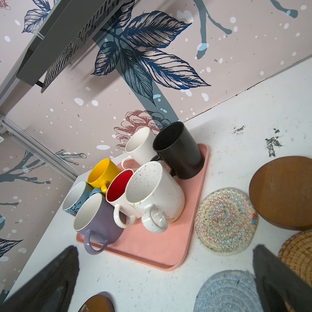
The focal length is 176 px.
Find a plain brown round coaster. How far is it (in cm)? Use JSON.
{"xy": [295, 191], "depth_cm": 24.7}
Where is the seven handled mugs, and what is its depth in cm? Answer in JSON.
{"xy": [154, 194], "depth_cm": 29.1}
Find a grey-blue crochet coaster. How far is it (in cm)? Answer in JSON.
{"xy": [224, 294], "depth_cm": 22.8}
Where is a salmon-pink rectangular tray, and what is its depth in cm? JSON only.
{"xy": [146, 251], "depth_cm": 34.1}
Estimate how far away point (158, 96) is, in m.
0.588
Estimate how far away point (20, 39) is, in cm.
53.6
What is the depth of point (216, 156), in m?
0.396
